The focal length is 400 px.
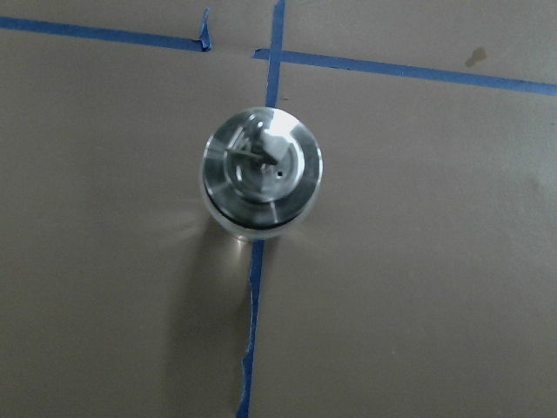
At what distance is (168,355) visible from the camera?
0.32 m

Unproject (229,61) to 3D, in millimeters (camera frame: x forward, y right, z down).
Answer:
(345, -43, -125)

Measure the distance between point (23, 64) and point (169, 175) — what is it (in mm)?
148

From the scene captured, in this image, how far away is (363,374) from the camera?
0.34 m

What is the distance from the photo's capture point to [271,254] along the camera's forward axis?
33.8 cm

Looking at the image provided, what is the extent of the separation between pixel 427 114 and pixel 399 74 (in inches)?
1.74

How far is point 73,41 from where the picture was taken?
0.33 meters

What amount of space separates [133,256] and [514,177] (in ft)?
1.12

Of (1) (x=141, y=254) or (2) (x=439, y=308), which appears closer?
(1) (x=141, y=254)

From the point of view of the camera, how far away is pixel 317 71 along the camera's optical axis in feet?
1.16

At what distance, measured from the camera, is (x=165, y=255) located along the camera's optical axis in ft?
1.08

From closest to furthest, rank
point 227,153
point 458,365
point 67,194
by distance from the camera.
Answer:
point 227,153
point 67,194
point 458,365

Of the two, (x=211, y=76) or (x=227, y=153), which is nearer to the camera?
(x=227, y=153)

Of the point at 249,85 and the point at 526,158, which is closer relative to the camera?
the point at 249,85

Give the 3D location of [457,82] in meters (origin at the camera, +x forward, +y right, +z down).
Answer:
(0.365, 0.161, -0.114)

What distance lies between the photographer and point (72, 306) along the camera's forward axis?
1.046ft

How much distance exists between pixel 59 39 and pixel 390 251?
0.33 metres

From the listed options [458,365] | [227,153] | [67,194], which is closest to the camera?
[227,153]

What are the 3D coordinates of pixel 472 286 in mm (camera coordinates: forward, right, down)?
(354, 169, 70)

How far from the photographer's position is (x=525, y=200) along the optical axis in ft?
1.20

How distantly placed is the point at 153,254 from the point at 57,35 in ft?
0.65

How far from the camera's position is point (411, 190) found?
35.4 centimetres

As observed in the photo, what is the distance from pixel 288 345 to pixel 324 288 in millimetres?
55
